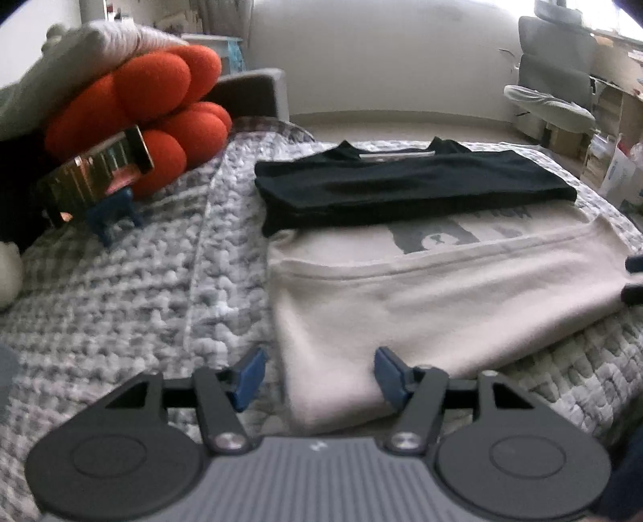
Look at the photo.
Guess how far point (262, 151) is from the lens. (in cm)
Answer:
roughly 47.4 cm
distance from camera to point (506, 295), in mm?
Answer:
roughly 192 mm
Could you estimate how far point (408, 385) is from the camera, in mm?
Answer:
roughly 94 mm
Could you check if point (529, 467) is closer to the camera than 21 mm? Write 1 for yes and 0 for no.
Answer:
0
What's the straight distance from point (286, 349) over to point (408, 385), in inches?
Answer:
roughly 3.4 in
